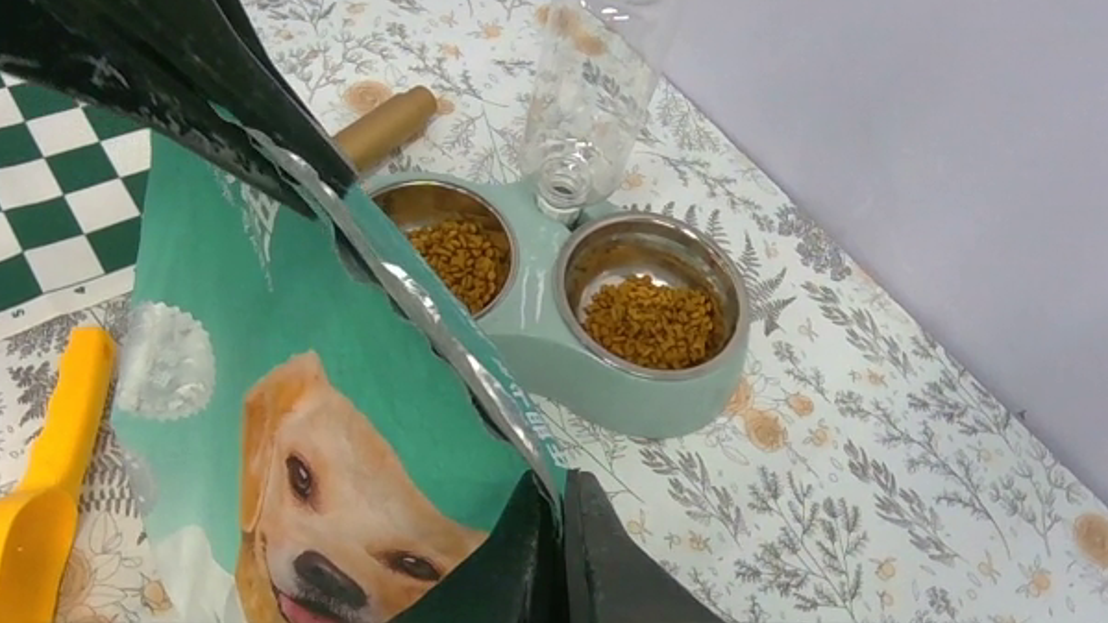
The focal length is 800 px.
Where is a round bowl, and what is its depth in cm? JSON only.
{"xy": [627, 244], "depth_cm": 56.6}
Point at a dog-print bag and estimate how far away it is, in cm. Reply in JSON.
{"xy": [322, 464], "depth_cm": 19.7}
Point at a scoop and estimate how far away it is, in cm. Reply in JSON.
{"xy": [13, 538], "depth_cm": 38.3}
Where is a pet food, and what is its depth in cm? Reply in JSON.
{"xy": [459, 244], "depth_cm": 53.9}
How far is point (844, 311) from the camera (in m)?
0.626
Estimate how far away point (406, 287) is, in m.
0.145
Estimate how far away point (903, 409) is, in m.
0.591
